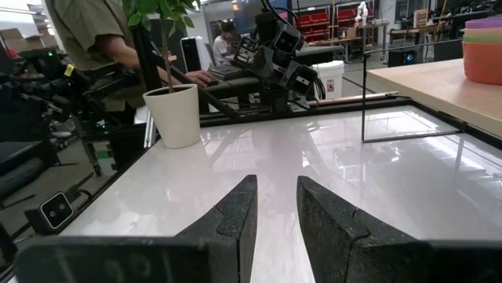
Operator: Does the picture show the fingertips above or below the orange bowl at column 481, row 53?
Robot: Below
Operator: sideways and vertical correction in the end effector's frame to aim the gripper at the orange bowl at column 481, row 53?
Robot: 0.258 m to the right / 0.050 m up
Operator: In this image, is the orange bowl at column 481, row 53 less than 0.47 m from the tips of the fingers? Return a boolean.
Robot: True
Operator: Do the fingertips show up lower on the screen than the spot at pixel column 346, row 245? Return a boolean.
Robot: False
